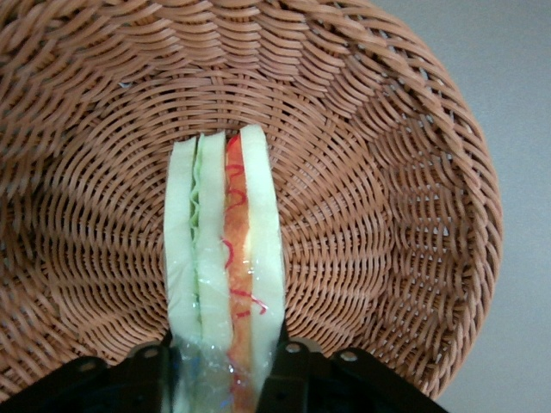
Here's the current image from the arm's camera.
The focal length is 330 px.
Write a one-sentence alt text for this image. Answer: A black gripper holds a plastic-wrapped sandwich over a brown woven basket.
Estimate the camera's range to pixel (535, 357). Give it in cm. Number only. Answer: 26.7
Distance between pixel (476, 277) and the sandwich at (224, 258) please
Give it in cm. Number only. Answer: 12.8
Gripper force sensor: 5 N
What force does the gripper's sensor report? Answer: 5 N
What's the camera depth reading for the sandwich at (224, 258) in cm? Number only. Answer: 13.3
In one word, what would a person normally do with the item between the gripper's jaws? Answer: Eat
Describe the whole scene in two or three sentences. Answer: A sandwich in clear plastic wrap is held between the black jaws of a gripper, above or inside a round brown woven basket. The sandwich shows pale bread with green and orange fillings and squiggles of red. A plain grey surface is visible to the right of the basket.
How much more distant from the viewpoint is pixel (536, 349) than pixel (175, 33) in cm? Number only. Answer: 11.6
